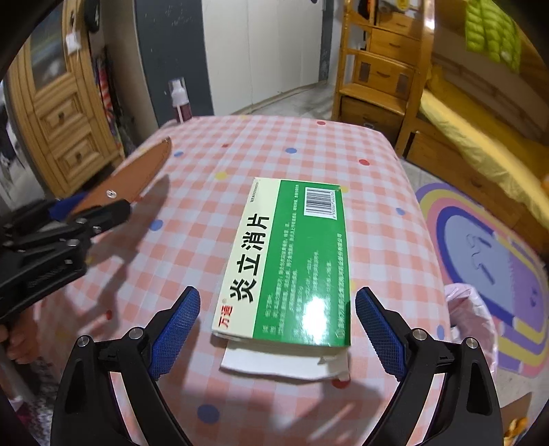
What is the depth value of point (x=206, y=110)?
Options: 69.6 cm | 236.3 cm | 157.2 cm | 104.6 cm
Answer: 104.6 cm
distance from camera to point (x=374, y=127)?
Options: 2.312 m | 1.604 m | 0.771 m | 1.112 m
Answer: 1.112 m
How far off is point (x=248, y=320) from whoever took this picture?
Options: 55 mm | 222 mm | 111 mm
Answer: 111 mm
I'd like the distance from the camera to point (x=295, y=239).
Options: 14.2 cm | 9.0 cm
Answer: 14.2 cm
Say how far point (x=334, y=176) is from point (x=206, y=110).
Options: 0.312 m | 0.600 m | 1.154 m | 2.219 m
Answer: 1.154 m
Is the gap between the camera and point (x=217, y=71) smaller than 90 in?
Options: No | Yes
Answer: Yes
